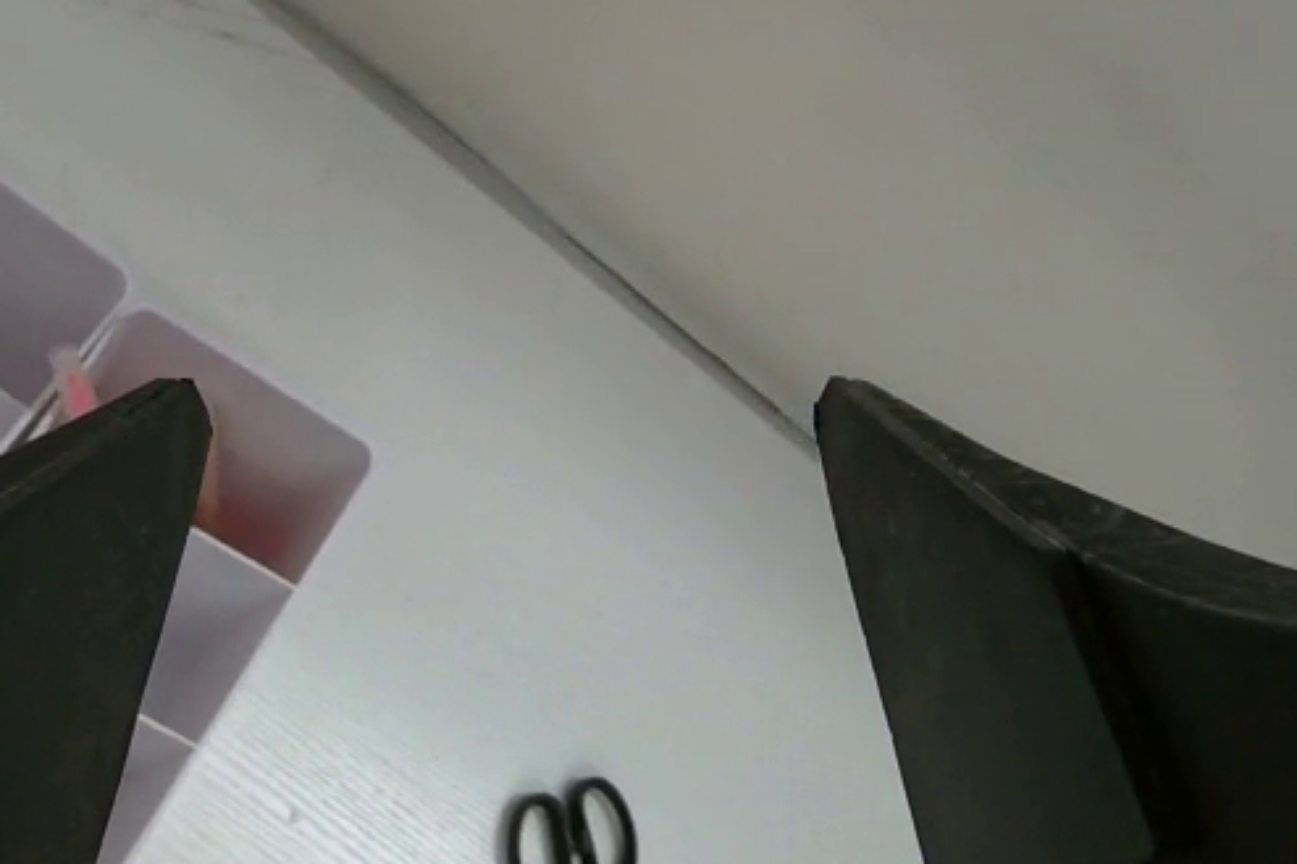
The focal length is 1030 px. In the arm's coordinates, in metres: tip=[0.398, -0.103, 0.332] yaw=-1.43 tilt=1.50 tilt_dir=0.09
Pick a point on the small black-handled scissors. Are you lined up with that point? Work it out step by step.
Small black-handled scissors: at (563, 818)
Where the gripper would land if it went straight down: (92, 752)
Error right in the picture ≈ 0.200 m
Error up in the picture ≈ -0.011 m
Picture right, in the arm's axes = (cos(yaw), sin(yaw)) = (cos(-1.43), sin(-1.43)) = (0.140, -0.990)
Picture up, in the arm's axes = (-sin(yaw), cos(yaw)) = (0.990, 0.140)
Move = error right * picture right + error up * picture up = 0.200 * (0.140, -0.990) + (-0.011) * (0.990, 0.140) = (0.017, -0.200) m
Target = tip + move = (0.398, -0.103) + (0.017, -0.200) = (0.415, -0.303) m
Length of the move = sqrt(0.017^2 + (-0.200)^2) = 0.201 m
Lined up (within 0.02 m)? 0.201 >= 0.02, so no
